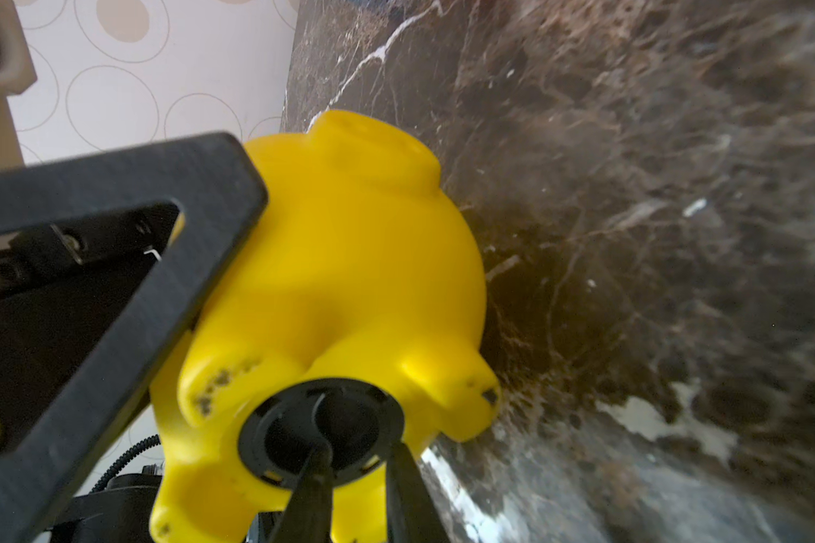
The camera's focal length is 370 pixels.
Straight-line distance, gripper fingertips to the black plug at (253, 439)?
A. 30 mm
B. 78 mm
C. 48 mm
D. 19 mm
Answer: A
